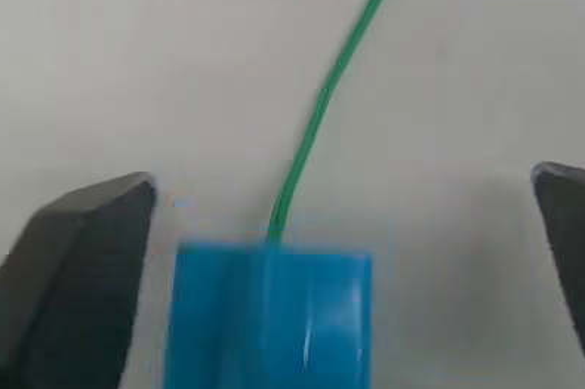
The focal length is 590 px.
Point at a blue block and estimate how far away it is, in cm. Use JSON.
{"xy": [268, 337], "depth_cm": 8.8}
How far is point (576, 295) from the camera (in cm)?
8.6
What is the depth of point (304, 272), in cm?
9.0
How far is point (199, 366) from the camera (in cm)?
9.2
